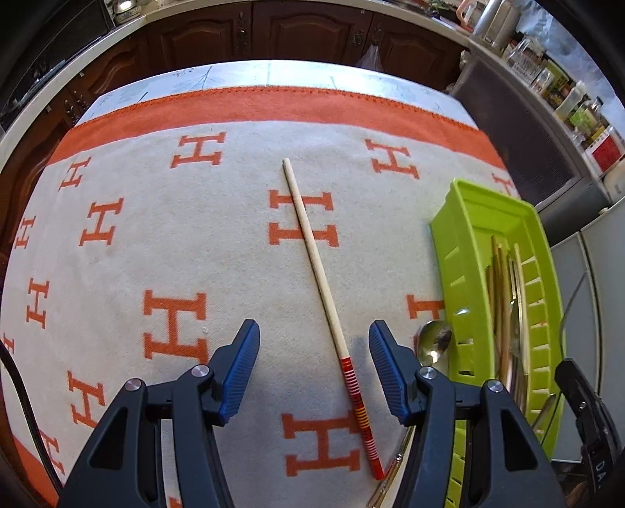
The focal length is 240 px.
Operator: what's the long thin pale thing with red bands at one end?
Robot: It's a wooden chopstick with a decorated end.
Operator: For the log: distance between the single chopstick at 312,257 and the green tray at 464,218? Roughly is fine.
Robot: 10 cm
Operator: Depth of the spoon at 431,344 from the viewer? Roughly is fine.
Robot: 13 cm
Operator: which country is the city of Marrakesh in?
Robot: Marrakesh is in Morocco.
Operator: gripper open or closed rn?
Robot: It's open.
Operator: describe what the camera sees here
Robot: Black gripper fingers with blue pads are over a white cloth with orange H shapes, with a banded chopstick, a spoon and a green basket of utensils in a kitchen.
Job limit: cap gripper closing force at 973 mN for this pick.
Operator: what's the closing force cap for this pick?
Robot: The closing force is capped at 973 mN.
